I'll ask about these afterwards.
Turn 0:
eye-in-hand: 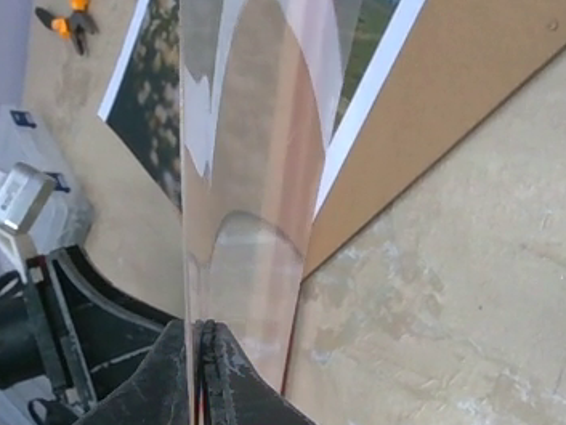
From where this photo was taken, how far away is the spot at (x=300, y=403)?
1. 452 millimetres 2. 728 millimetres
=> 1.
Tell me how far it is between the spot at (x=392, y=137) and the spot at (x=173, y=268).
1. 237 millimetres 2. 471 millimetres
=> 1.
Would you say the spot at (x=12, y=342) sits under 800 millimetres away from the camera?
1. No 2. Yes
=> 2.
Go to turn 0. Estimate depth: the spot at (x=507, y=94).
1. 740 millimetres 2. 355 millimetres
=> 2.
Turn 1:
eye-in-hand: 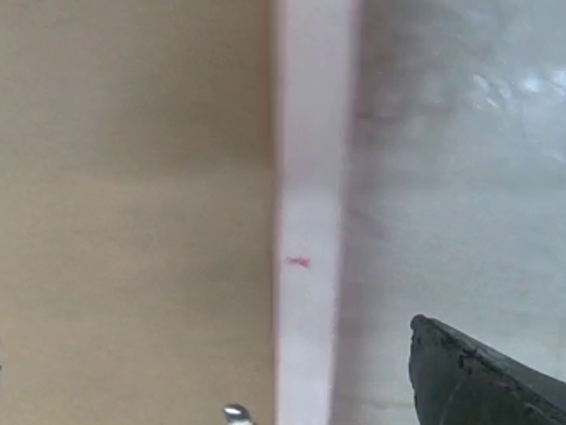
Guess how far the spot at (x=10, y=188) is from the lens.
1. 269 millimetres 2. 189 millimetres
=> 2.
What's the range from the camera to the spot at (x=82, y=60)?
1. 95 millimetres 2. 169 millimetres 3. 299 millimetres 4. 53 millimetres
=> 2.
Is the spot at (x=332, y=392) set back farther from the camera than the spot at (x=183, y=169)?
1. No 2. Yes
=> 2.
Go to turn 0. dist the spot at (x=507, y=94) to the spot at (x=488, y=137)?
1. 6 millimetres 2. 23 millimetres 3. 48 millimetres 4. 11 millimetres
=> 2.
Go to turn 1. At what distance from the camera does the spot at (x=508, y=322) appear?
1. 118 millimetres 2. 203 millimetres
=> 2.
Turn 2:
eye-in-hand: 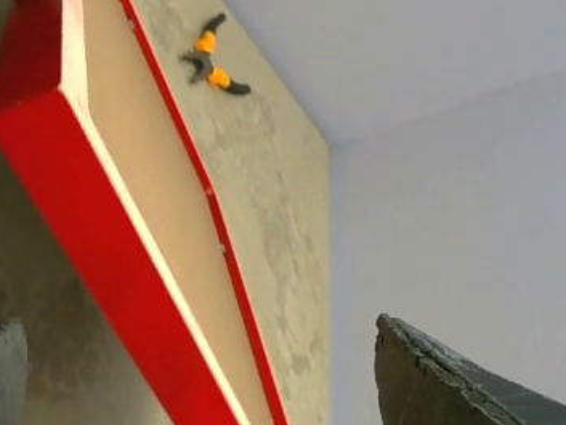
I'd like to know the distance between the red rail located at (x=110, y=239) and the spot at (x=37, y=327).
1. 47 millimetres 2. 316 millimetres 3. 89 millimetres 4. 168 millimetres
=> 2.
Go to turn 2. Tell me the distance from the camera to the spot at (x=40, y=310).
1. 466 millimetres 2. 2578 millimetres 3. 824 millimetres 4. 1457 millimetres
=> 1.
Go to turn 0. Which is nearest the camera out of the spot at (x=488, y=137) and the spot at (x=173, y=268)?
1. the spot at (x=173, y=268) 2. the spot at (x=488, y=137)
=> 2.
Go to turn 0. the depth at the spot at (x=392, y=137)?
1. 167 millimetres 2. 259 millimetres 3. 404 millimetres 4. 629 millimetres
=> 3.
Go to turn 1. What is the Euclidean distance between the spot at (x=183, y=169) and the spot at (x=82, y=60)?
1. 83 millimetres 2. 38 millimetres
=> 2.
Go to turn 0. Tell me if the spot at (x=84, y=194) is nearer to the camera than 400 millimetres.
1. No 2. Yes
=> 1.
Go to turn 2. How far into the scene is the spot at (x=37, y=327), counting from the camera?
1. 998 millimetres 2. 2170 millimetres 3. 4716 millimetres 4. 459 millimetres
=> 4.
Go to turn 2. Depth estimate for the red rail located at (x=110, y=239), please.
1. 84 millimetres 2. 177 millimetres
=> 2.
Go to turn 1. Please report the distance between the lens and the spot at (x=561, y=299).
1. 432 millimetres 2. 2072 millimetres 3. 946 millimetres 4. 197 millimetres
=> 4.
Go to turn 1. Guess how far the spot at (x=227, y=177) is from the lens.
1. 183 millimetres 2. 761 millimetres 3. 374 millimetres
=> 1.
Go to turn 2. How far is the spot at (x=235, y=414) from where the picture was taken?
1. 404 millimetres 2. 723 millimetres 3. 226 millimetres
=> 3.
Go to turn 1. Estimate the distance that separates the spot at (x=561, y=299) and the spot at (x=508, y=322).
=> 15 millimetres
